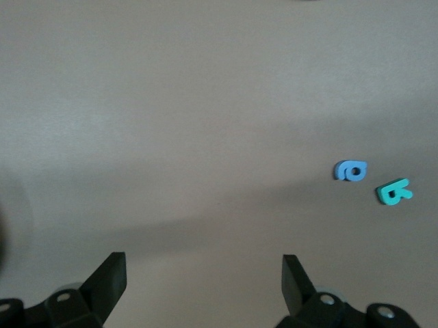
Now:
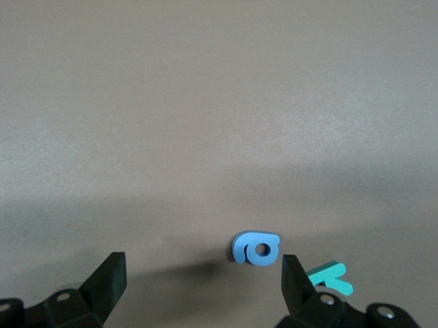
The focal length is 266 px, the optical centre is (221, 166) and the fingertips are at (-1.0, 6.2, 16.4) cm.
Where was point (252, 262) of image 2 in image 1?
[349, 179]
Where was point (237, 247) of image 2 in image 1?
[340, 170]
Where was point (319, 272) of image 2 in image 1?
[390, 184]
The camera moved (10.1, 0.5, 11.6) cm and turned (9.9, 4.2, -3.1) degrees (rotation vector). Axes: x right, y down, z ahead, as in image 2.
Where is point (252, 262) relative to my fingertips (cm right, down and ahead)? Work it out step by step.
In image 1: (349, 179)
Lens distortion: small
Corrected for the turn = (349, 179) rotated by (-9.9, -4.2, 3.1) degrees = (327, 231)
Disparity in x = 327 - 252 = 75 px
Pixels from centre = 327 - 221 = 106 px
Depth = (focal length * move right - pixels from centre * move ahead) / disparity = (266 * 10.1 - 106 * 11.6) / 75 = (2686.6 - 1229.6) / 75 = 1457 / 75 = 19.4 cm
Right of the camera = (x - centre x) * depth / focal length = (252 - 221) * 19.4 / 266 = 2.3 cm
Down from the camera = (y - centre y) * depth / focal length = (262 - 166) * 19.4 / 266 = 7.0 cm
From the fingertips = (right, down, depth) - fingertips = (2.3, 7.0, 19.4) - (-1.0, 6.2, 16.4) = (3.3, 0.8, 3.0) cm
Would the fingertips close on that exact spot? no
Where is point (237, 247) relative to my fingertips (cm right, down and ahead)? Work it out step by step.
In image 1: (340, 170)
Lens distortion: small
Corrected for the turn = (340, 170) rotated by (-9.9, -4.2, 3.1) degrees = (318, 222)
Disparity in x = 318 - 237 = 81 px
Pixels from centre = 318 - 221 = 97 px
Depth = (focal length * move right - pixels from centre * move ahead) / disparity = (266 * 10.1 - 97 * 11.6) / 81 = (2686.6 - 1125.2) / 81 = 1561.4 / 81 = 19.3 cm
Right of the camera = (x - centre x) * depth / focal length = (237 - 221) * 19.3 / 266 = 1.2 cm
Down from the camera = (y - centre y) * depth / focal length = (247 - 166) * 19.3 / 266 = 5.9 cm
From the fingertips = (right, down, depth) - fingertips = (1.2, 5.9, 19.3) - (-1.0, 6.2, 16.4) = (2.2, -0.3, 2.9) cm
Would the fingertips close on that exact spot? no
